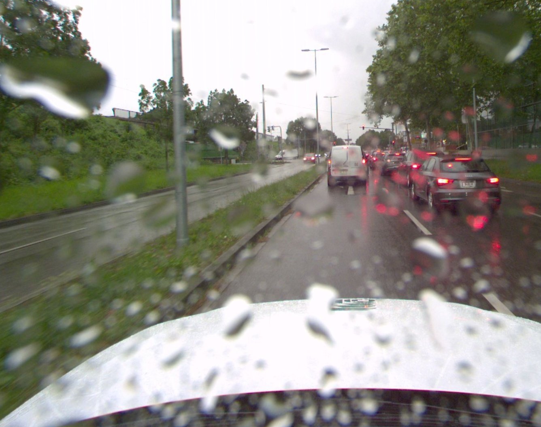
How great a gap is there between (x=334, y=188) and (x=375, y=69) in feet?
55.6

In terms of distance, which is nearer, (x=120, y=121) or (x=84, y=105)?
(x=84, y=105)

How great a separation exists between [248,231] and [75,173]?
21.7 meters

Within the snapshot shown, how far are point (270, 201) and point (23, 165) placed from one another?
17.3 m

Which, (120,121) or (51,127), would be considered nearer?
(51,127)

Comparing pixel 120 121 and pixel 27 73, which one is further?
pixel 120 121

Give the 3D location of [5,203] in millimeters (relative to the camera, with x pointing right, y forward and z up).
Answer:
(-8542, 14830, 476)

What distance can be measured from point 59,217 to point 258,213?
8.77 m

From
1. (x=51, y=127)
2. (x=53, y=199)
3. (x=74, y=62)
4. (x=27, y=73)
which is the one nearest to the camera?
(x=27, y=73)

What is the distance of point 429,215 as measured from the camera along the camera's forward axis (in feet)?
28.8

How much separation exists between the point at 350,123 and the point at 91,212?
10.7m

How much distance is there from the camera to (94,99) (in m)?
17.3

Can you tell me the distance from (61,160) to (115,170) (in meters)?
3.67

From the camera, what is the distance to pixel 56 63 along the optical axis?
52.8 feet

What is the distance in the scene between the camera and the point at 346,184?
670 inches

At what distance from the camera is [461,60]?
640 inches

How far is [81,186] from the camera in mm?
20859

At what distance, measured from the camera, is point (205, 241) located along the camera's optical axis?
649 cm

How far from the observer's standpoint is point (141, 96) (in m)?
30.6

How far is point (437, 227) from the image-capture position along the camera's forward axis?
7.44 meters

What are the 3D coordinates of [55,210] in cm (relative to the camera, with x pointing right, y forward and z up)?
(-688, 1452, 25)

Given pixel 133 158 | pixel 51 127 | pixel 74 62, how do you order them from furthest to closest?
1. pixel 133 158
2. pixel 51 127
3. pixel 74 62

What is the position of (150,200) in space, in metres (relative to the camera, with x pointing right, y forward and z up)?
(-5.71, 20.87, 0.74)
